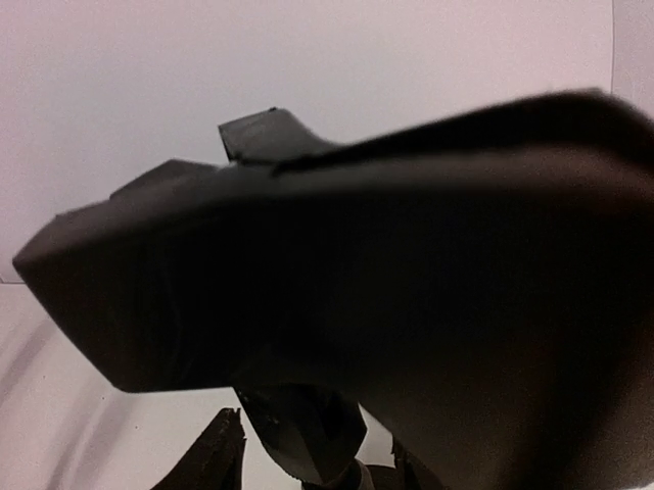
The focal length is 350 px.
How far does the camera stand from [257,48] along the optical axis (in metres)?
0.311

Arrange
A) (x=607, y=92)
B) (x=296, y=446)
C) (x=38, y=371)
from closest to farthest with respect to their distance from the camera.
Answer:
(x=296, y=446) < (x=607, y=92) < (x=38, y=371)

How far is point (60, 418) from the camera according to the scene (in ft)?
0.924

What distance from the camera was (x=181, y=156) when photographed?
1.274 feet

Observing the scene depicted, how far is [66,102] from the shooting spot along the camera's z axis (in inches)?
14.07

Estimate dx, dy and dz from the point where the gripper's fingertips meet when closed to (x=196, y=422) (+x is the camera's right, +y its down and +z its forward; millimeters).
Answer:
(-110, 106, 182)

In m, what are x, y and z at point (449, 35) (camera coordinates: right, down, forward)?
(0.123, -0.201, 0.279)

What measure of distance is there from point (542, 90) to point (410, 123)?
0.150 metres

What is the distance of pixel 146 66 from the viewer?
0.328 metres

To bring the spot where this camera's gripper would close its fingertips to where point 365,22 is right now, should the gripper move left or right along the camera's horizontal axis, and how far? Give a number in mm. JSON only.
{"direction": "right", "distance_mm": 44}

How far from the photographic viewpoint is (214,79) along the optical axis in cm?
33.3

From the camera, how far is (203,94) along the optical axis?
13.51 inches

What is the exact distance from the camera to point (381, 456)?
0.227 meters

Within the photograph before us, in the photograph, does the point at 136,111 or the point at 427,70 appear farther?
the point at 136,111

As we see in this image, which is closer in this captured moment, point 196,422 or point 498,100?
point 196,422

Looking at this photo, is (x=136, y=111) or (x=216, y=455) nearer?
(x=216, y=455)

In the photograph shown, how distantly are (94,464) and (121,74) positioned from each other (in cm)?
41.9

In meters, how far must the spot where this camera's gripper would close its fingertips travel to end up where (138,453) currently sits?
0.262

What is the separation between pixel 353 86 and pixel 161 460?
391mm

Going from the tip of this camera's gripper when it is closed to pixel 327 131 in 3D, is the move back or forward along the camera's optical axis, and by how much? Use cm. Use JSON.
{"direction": "forward", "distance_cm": 25.9}

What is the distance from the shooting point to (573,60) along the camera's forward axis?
26.4 centimetres

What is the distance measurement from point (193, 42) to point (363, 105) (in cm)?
19.2

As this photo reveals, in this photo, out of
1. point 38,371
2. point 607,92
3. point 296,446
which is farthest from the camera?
point 38,371

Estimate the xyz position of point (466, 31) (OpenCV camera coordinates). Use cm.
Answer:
(14.0, -20.6, 27.4)

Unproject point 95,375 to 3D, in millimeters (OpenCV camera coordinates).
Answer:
(-261, 151, 333)

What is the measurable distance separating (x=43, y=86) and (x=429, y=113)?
0.499m

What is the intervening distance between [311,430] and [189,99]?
0.376 metres
